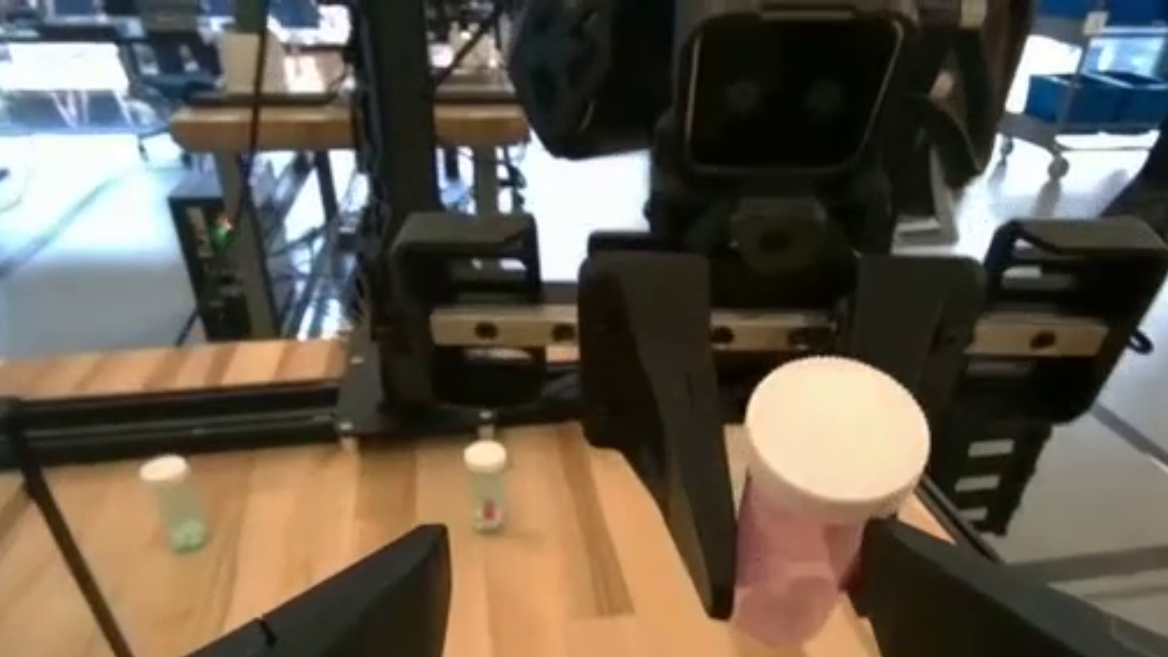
Question: What's the minimum gripper opening that fits around the pink medicine bottle in centimetres?
Answer: 2.2

Question: please estimate depth for the pink medicine bottle
Measure in centimetres.
Answer: 11.0

